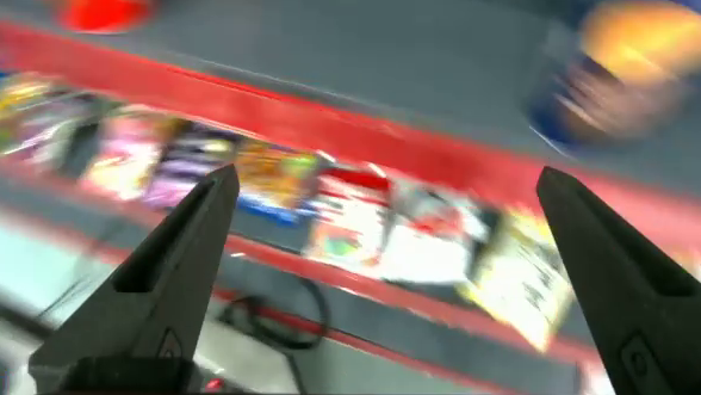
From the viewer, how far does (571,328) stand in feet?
1.974

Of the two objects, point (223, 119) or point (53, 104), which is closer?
point (223, 119)

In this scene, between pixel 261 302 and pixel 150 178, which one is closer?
pixel 150 178

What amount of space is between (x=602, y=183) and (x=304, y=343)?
37.23 inches

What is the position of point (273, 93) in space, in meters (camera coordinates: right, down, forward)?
(-0.052, -0.071, 0.268)

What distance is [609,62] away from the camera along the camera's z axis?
0.606 ft

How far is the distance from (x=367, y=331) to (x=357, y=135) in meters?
0.814

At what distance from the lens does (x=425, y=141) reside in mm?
251

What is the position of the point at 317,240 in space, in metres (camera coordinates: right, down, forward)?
(-0.054, 0.072, 0.654)

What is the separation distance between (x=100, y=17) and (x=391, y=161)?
0.242m

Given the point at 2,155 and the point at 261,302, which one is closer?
the point at 2,155

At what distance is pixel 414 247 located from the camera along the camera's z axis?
24.82 inches

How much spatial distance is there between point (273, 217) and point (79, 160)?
0.411 m

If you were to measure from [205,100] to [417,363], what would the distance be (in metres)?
0.872

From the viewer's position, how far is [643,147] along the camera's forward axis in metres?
0.242

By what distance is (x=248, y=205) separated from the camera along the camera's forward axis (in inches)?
26.59

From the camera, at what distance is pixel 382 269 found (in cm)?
63.5

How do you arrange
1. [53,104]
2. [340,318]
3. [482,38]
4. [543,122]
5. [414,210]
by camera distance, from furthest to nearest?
[340,318] → [53,104] → [414,210] → [482,38] → [543,122]

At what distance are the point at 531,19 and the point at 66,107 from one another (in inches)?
33.37

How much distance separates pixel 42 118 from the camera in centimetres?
76.8

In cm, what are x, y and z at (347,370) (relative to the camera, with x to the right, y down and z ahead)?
(-0.7, 45.7, 103.9)

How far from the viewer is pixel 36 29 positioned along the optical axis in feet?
1.004

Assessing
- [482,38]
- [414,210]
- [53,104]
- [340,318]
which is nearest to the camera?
[482,38]
